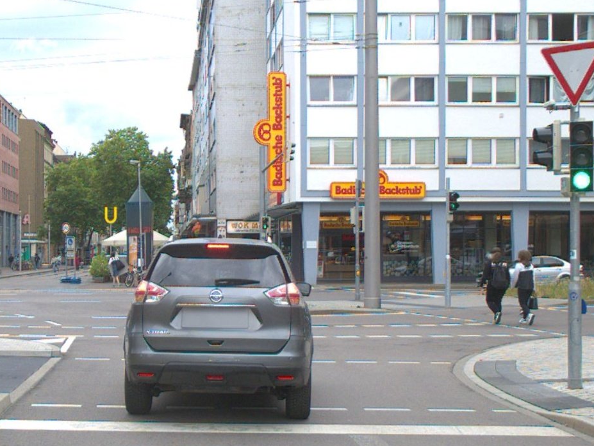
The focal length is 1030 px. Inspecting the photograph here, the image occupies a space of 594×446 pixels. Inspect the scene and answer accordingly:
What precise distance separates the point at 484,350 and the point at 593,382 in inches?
211

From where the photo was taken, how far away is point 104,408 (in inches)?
404

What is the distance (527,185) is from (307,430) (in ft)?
141

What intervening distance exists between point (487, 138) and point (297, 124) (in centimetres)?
916

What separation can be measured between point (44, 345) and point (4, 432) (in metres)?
7.20

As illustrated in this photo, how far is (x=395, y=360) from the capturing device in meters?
16.2

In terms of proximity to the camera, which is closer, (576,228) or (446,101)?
(446,101)

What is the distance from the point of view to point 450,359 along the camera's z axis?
16.6m

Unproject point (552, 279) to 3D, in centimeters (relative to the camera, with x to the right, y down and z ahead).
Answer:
(885, 189, 3718)

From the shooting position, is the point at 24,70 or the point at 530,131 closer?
the point at 24,70

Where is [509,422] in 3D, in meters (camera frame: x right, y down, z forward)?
(2.05, 1.85, 10.24)

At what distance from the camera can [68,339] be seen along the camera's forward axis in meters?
18.3

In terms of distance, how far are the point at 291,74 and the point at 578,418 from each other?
4158 centimetres

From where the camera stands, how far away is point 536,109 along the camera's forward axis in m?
50.8

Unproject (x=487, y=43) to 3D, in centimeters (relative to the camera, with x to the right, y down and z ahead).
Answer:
(899, -807, 5059)

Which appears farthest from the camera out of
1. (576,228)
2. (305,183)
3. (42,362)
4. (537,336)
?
(576,228)

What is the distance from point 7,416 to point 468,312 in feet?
67.8

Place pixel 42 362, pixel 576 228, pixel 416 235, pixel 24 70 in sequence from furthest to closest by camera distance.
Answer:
pixel 576 228
pixel 416 235
pixel 24 70
pixel 42 362

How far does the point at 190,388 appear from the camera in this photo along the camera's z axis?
30.7ft

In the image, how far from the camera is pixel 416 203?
50.4 meters

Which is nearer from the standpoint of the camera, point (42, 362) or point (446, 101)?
point (42, 362)

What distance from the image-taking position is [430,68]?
50.2 meters

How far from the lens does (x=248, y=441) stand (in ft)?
29.1
